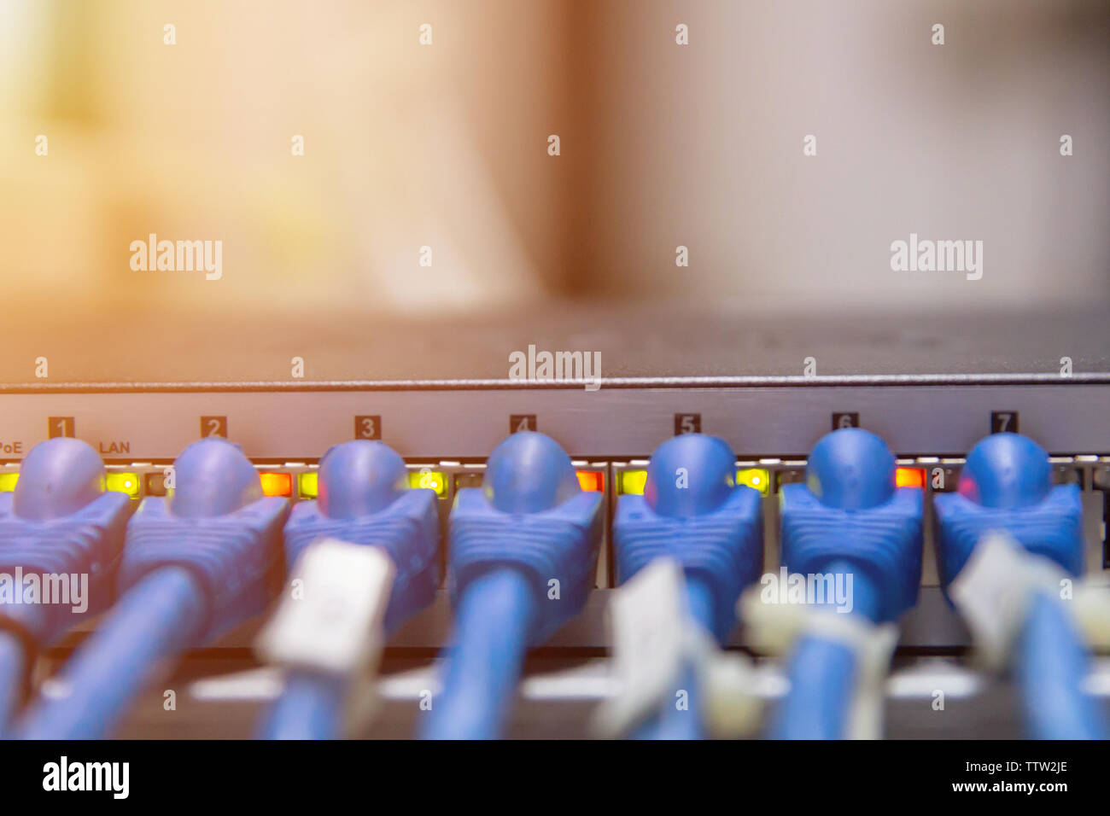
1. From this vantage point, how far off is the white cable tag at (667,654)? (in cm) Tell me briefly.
Depth: 9.8 cm.
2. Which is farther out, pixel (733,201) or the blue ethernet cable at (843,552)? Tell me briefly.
Pixel (733,201), it's more distant.
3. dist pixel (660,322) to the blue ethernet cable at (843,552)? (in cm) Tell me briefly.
That's roughly 3.4 cm.
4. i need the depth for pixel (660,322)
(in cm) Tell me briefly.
It's 13.4 cm away.
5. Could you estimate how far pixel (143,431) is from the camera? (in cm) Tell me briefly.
I'd say 13.0 cm.
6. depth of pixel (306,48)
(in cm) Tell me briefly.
Roughly 13.5 cm from the viewpoint.
